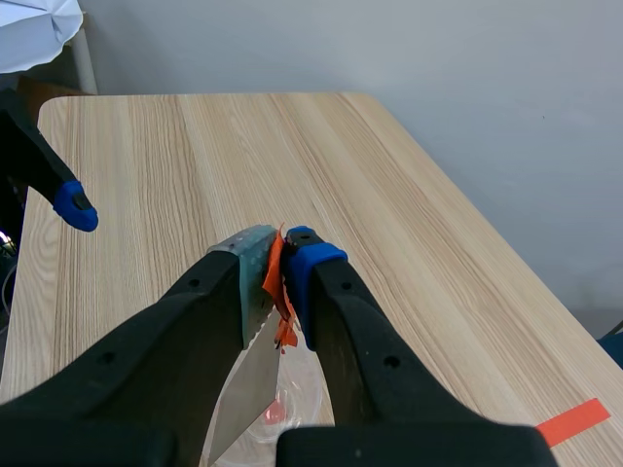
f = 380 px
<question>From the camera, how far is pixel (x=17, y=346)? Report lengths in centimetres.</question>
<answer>Estimated at 33.3 centimetres.</answer>
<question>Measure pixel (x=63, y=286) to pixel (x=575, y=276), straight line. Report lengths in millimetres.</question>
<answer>It comes to 1151 millimetres.</answer>
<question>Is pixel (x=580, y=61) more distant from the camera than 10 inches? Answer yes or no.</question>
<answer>yes</answer>
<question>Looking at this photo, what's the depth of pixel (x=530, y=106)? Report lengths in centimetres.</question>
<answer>Around 74.8 centimetres.</answer>
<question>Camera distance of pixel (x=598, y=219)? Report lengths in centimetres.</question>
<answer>It's roughly 88.5 centimetres from the lens.</answer>
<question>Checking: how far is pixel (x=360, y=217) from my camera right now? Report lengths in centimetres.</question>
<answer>52.9 centimetres or so.</answer>
